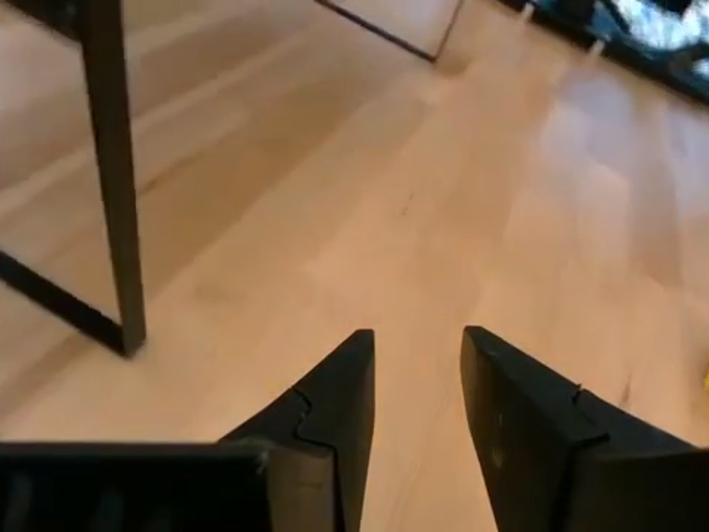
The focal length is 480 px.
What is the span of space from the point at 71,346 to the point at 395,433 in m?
0.14

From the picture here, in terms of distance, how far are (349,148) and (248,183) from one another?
8.7 centimetres

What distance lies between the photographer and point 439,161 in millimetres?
368

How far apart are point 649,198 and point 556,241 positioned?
15.3cm

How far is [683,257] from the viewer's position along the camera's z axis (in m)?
0.38

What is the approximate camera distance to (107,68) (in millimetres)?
111

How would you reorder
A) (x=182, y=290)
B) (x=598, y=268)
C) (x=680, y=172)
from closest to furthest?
(x=182, y=290) → (x=598, y=268) → (x=680, y=172)

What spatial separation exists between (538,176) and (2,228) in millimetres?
367

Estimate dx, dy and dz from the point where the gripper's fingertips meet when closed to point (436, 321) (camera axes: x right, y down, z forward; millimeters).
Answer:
(33, 11, 157)

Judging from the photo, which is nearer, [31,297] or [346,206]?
[31,297]

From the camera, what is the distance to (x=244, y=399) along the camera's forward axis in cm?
20.7

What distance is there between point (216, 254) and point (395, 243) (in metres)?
0.11

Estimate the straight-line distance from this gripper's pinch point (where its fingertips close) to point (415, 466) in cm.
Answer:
12.4

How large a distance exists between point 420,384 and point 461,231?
0.13m

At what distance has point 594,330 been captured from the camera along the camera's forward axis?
29.9 cm

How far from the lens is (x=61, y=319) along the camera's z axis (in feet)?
0.68

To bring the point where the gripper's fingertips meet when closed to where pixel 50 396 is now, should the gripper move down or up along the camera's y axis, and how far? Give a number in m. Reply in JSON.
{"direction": "down", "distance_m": 0.031}

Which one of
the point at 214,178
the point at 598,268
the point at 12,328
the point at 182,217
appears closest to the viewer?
the point at 12,328

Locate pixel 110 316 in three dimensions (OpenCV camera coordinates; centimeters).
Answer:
(-10.8, 2.3, 21.3)

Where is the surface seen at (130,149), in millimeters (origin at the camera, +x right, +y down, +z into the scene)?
(-62, -32, 133)

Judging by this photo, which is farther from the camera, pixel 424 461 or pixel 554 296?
pixel 554 296

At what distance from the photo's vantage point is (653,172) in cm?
46.7

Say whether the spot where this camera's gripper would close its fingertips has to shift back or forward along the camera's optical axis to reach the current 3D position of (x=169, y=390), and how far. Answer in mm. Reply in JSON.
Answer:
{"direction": "forward", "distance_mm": 92}

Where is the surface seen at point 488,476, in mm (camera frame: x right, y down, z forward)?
(24, 38, 85)

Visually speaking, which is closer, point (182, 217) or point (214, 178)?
point (182, 217)

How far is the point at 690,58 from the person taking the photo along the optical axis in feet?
2.05

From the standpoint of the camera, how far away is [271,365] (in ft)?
0.73
